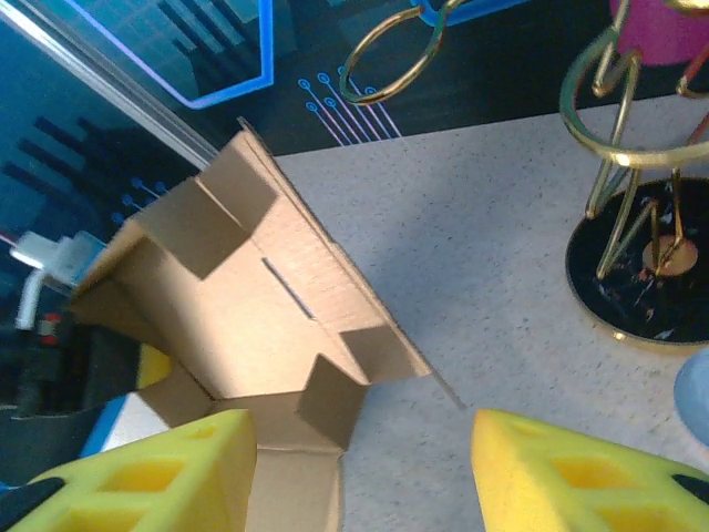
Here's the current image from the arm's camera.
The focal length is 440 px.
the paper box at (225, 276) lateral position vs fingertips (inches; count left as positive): 3
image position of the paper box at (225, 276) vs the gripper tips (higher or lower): higher
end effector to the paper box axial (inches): 6
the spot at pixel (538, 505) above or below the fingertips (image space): below
